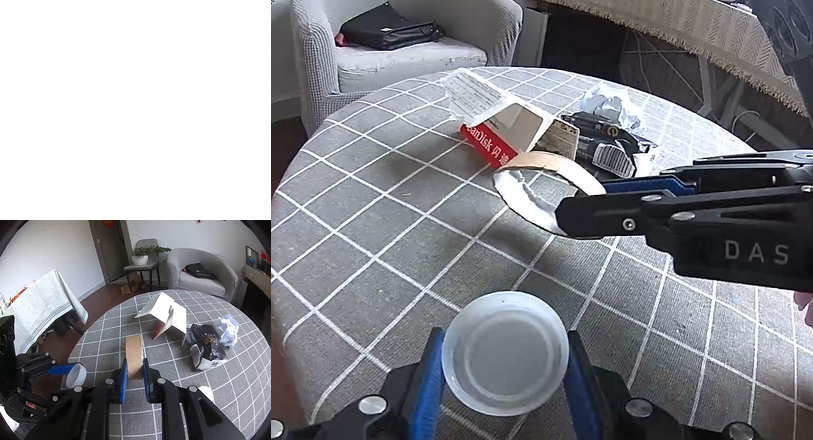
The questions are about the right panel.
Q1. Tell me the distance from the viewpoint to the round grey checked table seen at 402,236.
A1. 17.1 cm or so.

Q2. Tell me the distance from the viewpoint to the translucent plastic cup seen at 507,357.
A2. 10.6 cm or so.

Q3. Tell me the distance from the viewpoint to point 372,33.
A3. 97.4 cm or so.

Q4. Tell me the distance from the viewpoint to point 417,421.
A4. 6.9 cm or so.

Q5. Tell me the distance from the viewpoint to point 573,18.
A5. 141.3 cm or so.

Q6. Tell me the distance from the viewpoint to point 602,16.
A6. 117.3 cm or so.

